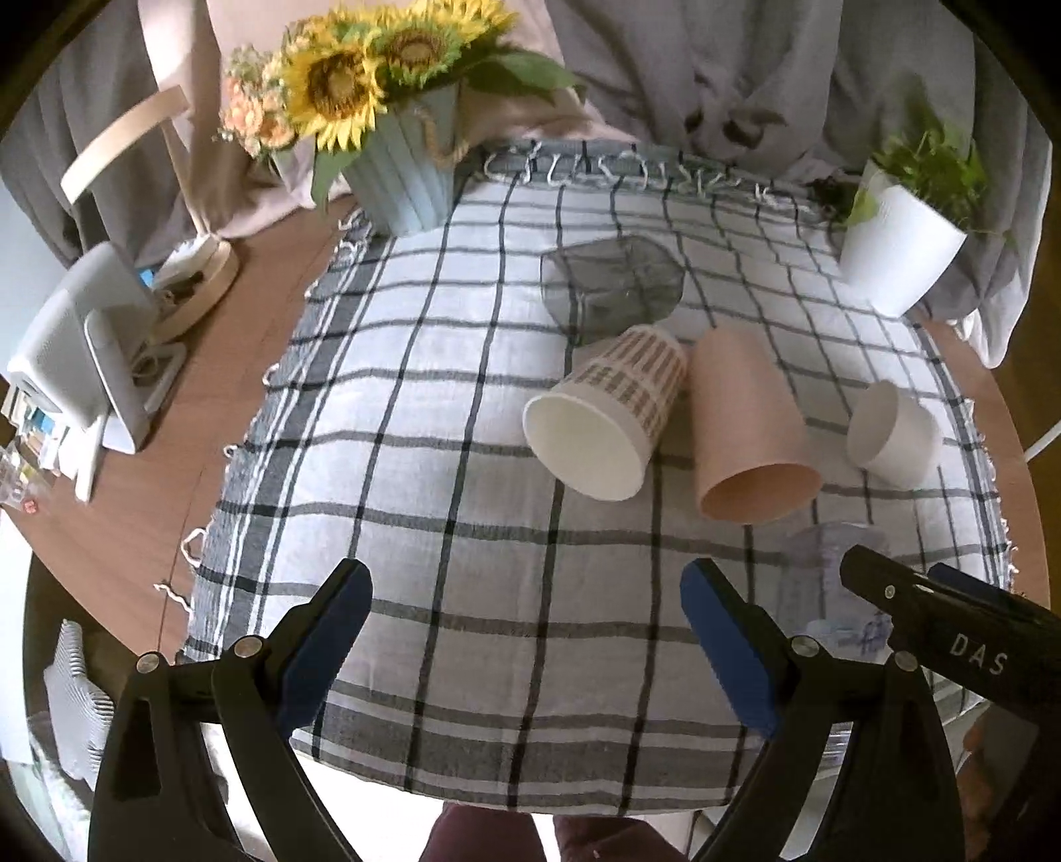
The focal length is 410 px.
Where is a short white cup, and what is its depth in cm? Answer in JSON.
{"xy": [595, 429], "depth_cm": 19.2}
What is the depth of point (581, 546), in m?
0.223
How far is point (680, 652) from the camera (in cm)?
19.0
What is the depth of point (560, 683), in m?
0.187
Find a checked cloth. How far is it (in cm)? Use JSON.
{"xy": [524, 662], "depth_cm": 19.4}
